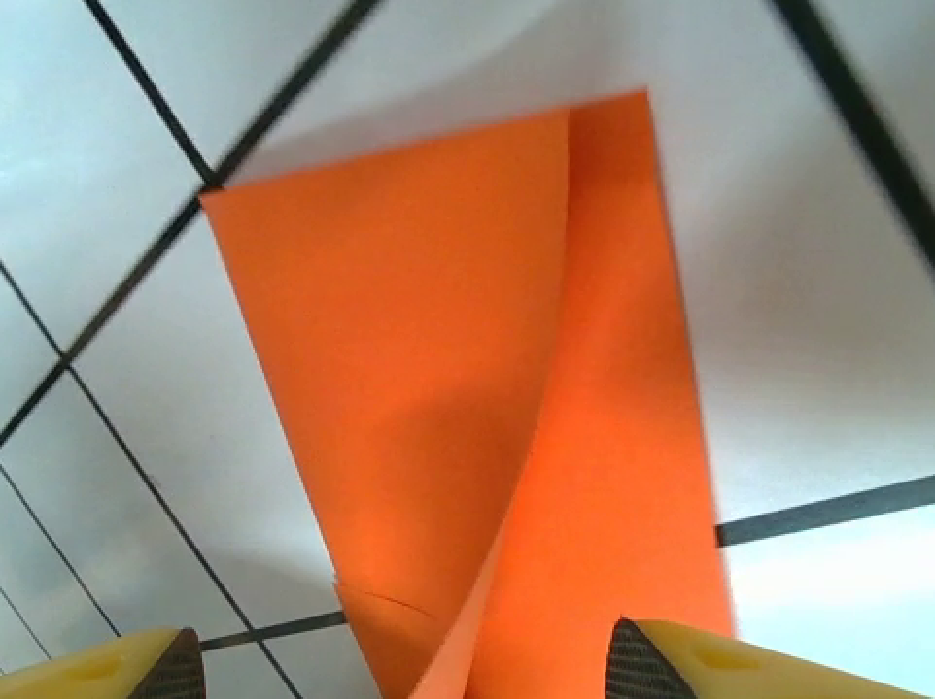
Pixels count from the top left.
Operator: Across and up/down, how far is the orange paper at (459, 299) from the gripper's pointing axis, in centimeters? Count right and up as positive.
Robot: [1.0, 2.7]
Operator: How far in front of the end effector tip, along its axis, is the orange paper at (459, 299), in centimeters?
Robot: 5.5
